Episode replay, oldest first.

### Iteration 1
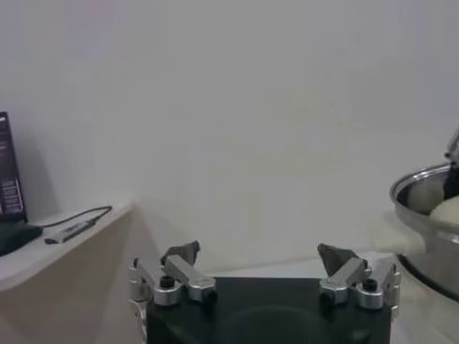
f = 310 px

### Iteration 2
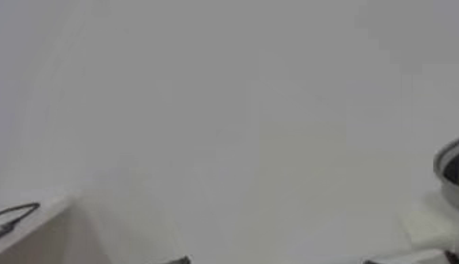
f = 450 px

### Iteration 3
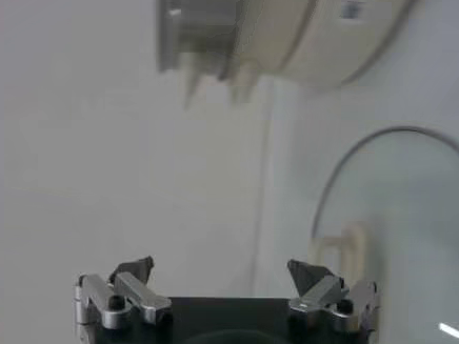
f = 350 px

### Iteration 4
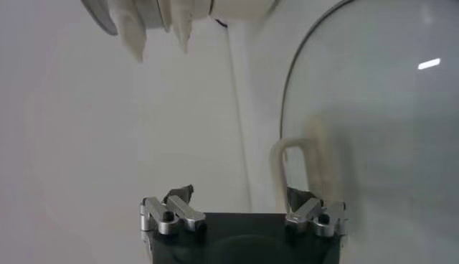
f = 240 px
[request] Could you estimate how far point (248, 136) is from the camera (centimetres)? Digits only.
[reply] 55.2
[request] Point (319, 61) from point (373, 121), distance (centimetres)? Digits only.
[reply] 8.8
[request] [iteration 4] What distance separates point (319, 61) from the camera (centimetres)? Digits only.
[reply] 24.3
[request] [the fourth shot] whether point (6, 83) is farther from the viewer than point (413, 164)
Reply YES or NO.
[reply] YES
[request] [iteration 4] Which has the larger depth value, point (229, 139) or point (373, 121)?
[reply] point (229, 139)
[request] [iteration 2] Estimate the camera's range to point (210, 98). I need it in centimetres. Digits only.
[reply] 68.7
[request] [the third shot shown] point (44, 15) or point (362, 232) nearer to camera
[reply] point (362, 232)
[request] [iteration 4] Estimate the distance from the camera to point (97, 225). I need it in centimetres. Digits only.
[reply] 57.0
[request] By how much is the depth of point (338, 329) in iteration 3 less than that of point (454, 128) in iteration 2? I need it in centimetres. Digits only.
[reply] 48.4
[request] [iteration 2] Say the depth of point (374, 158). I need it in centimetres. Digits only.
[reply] 66.1
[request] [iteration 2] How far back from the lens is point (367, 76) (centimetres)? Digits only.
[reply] 64.6
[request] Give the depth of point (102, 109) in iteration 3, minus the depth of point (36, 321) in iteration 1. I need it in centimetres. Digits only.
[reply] -19.5
